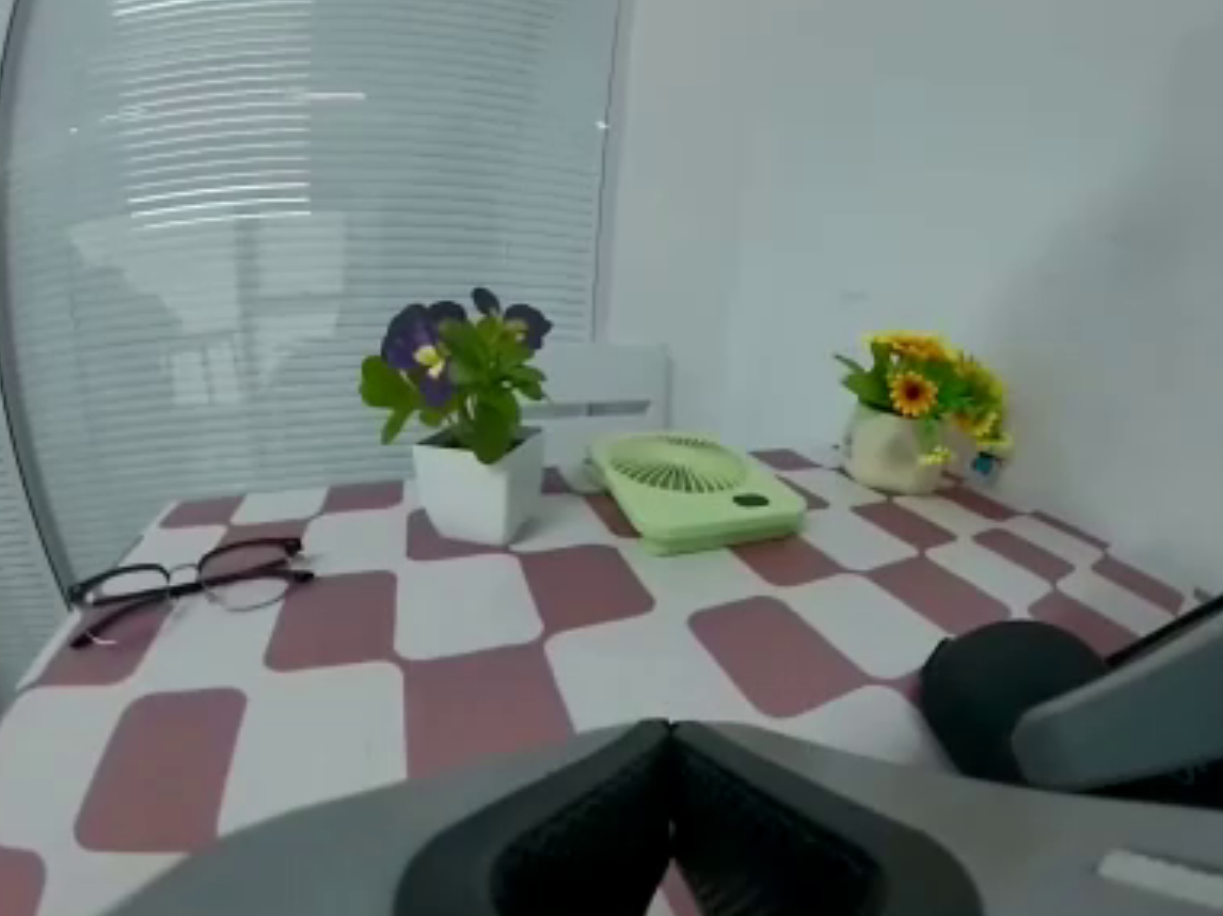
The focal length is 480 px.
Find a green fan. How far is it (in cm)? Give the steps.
Pixel: (686, 494)
Edge pixels: (609, 493), (795, 493)
Size in pixels = 795 - 609 = 186 px
Real size: about 13.7 cm
Depth = focal length * real size / size in pixels = 480 * 13.7 / 186 = 35.4 cm
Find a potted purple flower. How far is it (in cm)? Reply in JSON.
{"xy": [453, 369], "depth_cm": 24.8}
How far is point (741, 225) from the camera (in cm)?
86.5
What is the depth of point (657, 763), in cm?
9.4
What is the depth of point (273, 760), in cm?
13.6
